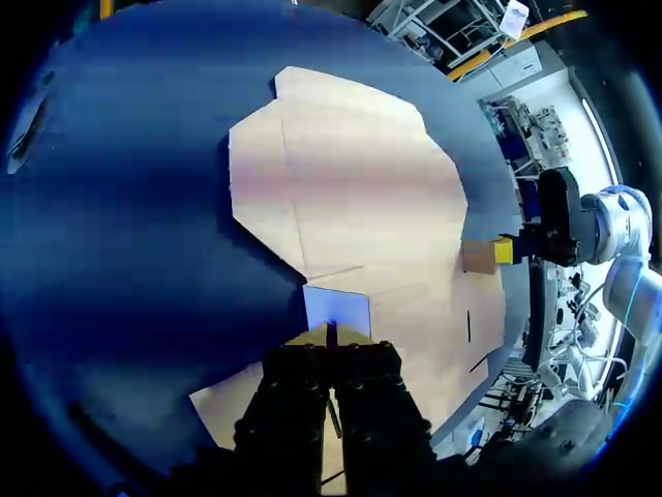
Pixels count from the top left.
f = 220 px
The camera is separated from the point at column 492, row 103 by 104 in.
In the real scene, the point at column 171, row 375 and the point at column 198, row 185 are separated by 4 in, point to point.
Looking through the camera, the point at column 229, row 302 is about 4 in away.
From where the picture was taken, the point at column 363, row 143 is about 7 in away.
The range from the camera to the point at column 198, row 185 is 4 in.
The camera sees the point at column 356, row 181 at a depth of 6 in.
